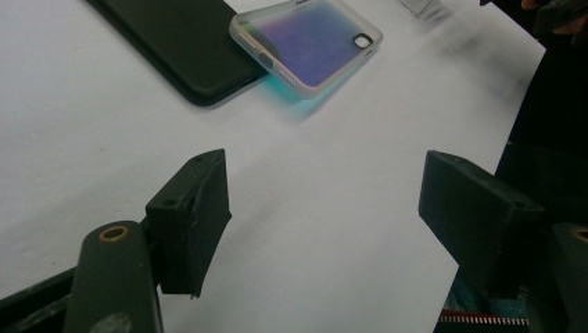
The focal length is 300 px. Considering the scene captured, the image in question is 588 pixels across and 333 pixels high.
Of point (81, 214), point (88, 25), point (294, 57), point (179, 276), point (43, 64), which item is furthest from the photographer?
point (294, 57)

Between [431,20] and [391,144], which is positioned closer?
[391,144]

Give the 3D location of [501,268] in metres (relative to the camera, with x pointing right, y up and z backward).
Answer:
(0.050, -0.024, -0.072)

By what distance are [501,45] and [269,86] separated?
378 millimetres

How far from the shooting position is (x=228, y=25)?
206 millimetres

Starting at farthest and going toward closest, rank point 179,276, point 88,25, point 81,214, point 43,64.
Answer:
1. point 88,25
2. point 43,64
3. point 81,214
4. point 179,276

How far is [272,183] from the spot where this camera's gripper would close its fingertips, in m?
0.064

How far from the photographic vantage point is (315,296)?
0.151 meters

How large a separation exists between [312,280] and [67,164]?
5.05 inches

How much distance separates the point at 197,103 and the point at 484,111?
28.4 cm

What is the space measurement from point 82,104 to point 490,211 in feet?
0.584

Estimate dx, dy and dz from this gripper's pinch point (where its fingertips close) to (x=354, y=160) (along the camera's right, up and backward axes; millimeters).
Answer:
(31, 6, -93)

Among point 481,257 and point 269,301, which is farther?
point 269,301

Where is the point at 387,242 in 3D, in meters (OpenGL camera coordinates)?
(0.057, -0.046, -0.183)

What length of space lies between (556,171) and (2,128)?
0.429 metres

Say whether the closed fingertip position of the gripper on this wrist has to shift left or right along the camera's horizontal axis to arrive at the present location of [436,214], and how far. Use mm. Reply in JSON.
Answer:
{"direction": "right", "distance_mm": 36}

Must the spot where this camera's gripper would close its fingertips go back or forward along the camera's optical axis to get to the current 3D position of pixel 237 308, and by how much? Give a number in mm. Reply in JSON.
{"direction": "forward", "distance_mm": 23}

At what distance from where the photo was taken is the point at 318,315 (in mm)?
147

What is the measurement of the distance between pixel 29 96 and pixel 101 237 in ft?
0.413

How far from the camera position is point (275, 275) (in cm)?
14.8

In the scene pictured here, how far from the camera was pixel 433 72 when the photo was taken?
11.94 inches

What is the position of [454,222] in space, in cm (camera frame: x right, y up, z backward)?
(4.7, -1.6, -8.8)

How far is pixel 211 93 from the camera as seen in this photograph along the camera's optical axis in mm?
173

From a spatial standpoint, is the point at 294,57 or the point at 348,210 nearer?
the point at 348,210

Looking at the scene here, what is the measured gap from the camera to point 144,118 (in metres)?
0.160

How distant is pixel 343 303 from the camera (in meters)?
0.155

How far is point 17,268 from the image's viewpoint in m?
0.112
